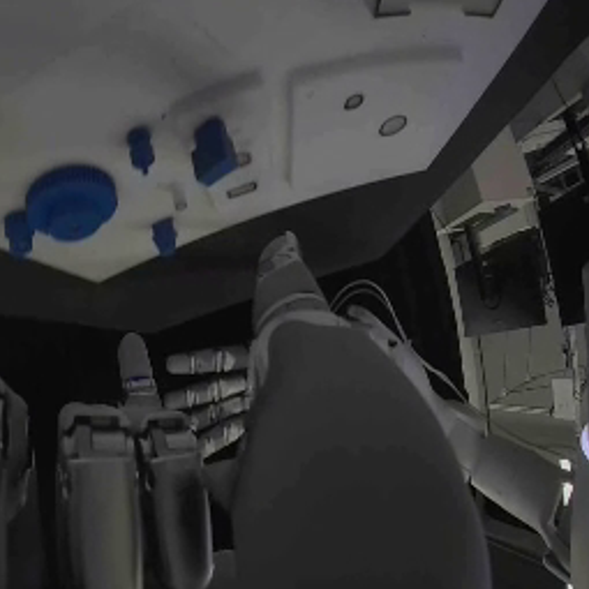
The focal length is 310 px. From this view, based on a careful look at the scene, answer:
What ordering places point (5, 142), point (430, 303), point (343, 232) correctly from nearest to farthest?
point (5, 142) → point (343, 232) → point (430, 303)

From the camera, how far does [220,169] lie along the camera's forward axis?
0.16 metres

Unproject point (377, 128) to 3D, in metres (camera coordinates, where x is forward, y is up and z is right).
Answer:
(0.225, 0.099, 0.064)

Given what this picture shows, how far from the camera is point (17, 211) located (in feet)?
0.48

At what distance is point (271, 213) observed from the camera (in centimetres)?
33.0

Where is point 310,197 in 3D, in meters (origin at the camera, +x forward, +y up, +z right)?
(0.322, 0.080, 0.018)

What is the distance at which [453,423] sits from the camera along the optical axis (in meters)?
0.52

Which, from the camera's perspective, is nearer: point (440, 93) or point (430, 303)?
point (440, 93)

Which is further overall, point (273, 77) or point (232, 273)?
point (232, 273)

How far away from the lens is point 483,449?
1.593 feet

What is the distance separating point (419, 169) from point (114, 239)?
31.2cm

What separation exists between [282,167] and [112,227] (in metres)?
0.15

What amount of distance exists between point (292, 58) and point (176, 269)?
27.8 centimetres

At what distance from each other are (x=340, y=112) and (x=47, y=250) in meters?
0.24

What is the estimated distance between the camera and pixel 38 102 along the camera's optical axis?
0.10m

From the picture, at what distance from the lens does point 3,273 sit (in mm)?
193

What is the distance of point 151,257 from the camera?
0.31 m

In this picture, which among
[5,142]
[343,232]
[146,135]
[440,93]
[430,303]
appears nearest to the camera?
[5,142]

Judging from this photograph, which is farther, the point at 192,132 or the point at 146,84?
the point at 192,132

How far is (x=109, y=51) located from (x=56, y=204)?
0.288 feet

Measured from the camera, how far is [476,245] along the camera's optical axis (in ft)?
4.96

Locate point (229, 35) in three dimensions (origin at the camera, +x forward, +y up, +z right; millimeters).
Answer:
(128, 98, -24)

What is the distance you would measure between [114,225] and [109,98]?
0.12 metres
